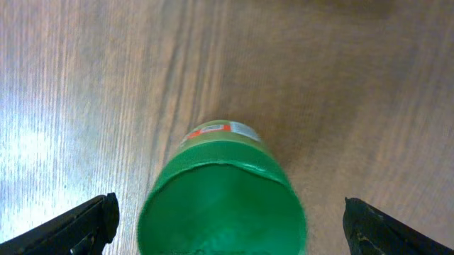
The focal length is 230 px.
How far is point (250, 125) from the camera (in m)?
0.163
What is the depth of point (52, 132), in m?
0.162
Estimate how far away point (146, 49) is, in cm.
15.2
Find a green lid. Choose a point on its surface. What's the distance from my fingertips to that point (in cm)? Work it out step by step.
Where the fingertips would meet: pixel (224, 211), depth ≈ 9.5 cm
Green lid: pixel (223, 205), depth ≈ 7.6 cm
Forward = object depth - fingertip depth = 7.6 - 9.5 = -1.9 cm
Right of the fingertips ≈ 0.0 cm
Down from the fingertips ≈ -0.9 cm
Straight-line distance = √(forward² + right² + down²) = √((-1.9)² + 0.0² + (-0.9)²) = 2.1 cm
